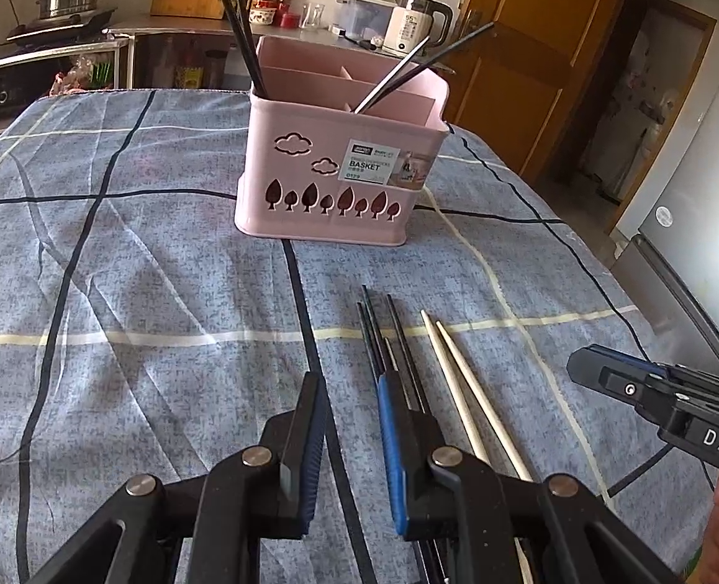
Report the depth value at point 452,315. In centimeters, please. A rough figure will do. -> 28
In this image, which is closer: point 570,442 or point 336,34? -> point 570,442
Next: point 351,516 or point 231,272, which is closer to the camera? -> point 351,516
Point 51,181 and point 450,408: which is further from the camera? -> point 51,181
What is the distance between point 51,181 and point 336,34, measured point to point in centimeters? A rough figure will do. -> 137
